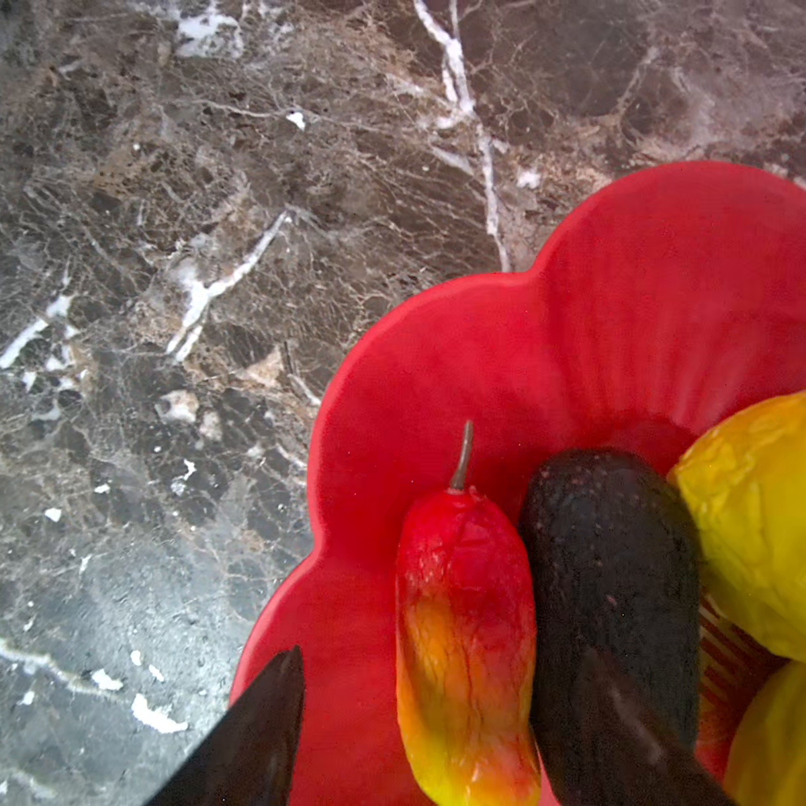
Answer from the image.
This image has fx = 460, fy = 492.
Looking at this image, if the gripper moves 10 cm forward, will the fingertips travel beyond the fruit bowl at x=704, y=295?
[A] Yes [B] No
Answer: [A] Yes
Quick check: is the bumpy yellow fruit at x=798, y=482 within 4 cm of the fingertips on the gripper, as the crow flies?
[A] Yes [B] No
Answer: [B] No
Looking across the image horizontally, which side of the fruit bowl at x=704, y=295 are the gripper fingers on?
[A] left [B] right
Answer: [A] left
